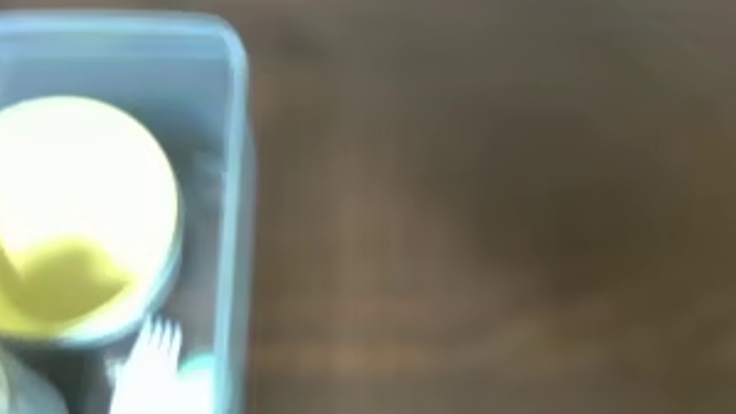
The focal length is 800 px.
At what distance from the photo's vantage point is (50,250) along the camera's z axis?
433 mm

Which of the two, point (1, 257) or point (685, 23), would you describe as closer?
point (1, 257)

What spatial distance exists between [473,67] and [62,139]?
0.794 feet

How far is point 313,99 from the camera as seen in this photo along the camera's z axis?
1.617 feet

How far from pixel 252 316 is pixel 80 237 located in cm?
10.1

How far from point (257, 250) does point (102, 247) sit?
0.082m

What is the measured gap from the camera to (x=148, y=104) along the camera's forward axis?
413 mm

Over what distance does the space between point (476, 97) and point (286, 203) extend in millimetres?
132

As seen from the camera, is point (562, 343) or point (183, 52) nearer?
point (183, 52)

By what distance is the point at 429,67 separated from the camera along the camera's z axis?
50.0 cm

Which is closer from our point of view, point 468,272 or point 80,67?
point 80,67

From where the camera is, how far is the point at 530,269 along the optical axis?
0.436 meters

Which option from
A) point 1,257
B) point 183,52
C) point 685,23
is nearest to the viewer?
point 183,52

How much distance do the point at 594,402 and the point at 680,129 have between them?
7.02 inches

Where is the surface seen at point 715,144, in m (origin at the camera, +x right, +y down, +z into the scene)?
(0.206, -0.037, 0.466)

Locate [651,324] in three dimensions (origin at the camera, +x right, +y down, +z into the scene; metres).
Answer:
(0.152, 0.063, 0.418)

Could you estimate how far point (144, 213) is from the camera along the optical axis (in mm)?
412

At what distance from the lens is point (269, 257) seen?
1.468 feet

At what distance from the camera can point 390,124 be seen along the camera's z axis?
1.583 ft

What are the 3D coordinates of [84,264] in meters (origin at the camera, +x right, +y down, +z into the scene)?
(-0.151, 0.032, 0.435)

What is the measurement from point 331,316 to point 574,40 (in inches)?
9.23

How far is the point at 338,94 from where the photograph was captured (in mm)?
493

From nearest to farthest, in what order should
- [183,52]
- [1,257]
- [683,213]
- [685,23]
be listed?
[183,52]
[1,257]
[683,213]
[685,23]
